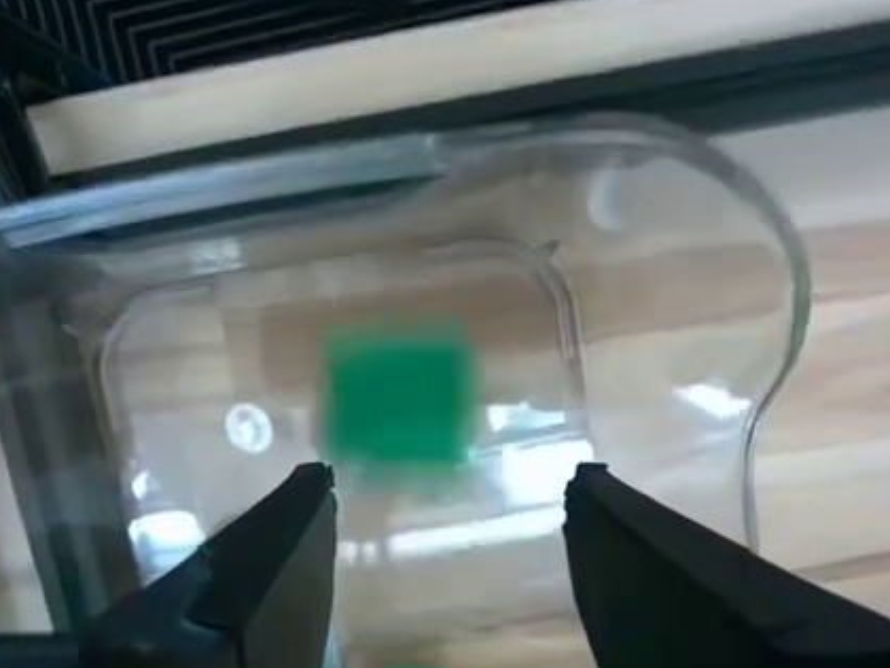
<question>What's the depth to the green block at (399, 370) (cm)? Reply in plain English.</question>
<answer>The range from the camera to the green block at (399, 370) is 20.5 cm.</answer>
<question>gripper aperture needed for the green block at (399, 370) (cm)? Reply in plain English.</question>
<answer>The green block at (399, 370) is roughly 4.6 cm across.</answer>
